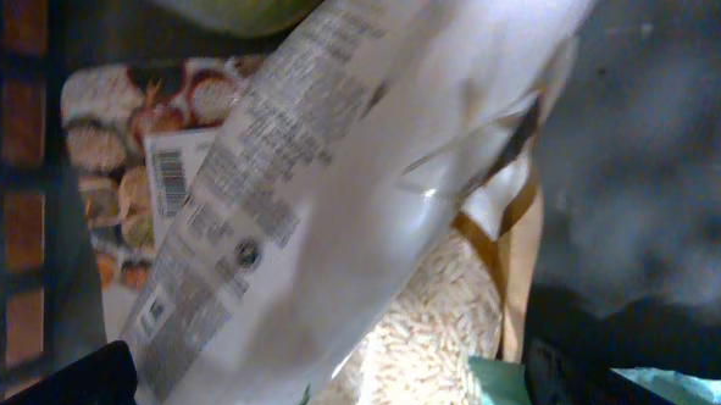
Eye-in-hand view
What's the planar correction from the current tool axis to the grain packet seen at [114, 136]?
Approximately 2.9 inches left and 1.6 inches up.
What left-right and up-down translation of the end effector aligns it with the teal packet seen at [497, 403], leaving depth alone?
Move 1.7 inches right and 0.5 inches down to align with the teal packet seen at [497, 403].
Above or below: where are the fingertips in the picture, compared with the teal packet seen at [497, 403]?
The fingertips appear above the teal packet seen at [497, 403] in the picture.
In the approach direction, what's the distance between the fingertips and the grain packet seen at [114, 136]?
2.4 inches more.
